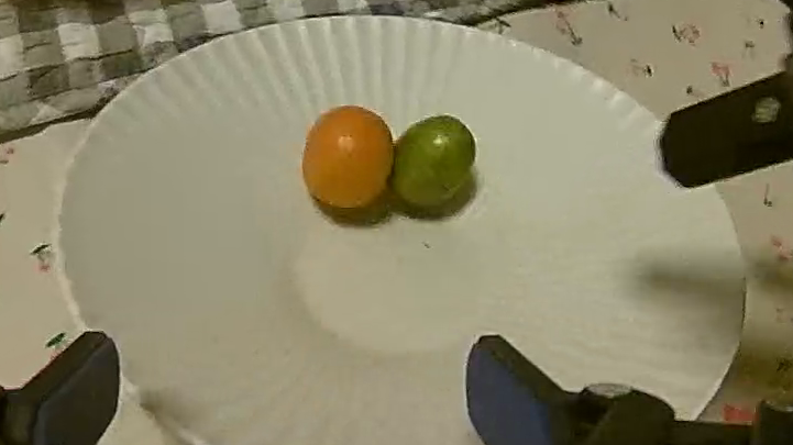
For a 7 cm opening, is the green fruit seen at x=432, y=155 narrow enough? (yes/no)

Yes.

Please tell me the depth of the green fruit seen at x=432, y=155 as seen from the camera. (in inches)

10.9 in.

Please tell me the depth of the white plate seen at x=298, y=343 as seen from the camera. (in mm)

243 mm.

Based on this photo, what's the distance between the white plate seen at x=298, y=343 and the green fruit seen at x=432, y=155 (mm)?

80 mm.

